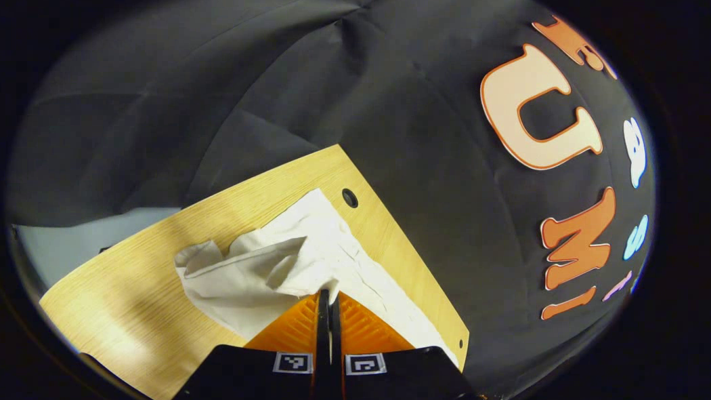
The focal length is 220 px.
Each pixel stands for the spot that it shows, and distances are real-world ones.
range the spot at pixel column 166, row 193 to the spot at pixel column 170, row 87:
48.4cm
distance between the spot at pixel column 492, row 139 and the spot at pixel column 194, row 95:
69.5cm
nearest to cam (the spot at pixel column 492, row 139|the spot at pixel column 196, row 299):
The spot at pixel column 196, row 299
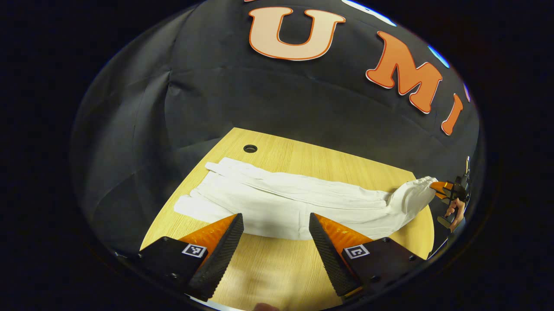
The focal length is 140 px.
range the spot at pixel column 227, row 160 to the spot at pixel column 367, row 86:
59.6cm
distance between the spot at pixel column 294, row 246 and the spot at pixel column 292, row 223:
7.3cm
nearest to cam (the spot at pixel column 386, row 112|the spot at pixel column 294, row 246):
The spot at pixel column 294, row 246
